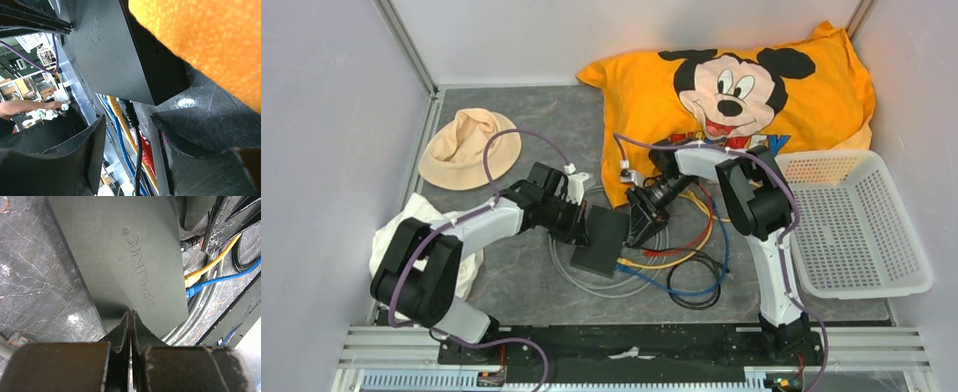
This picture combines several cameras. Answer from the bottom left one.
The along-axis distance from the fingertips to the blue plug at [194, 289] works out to 51 millimeters.
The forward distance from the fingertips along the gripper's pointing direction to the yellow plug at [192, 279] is 54 millimeters.
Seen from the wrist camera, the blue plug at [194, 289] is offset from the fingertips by 78 millimeters to the right.
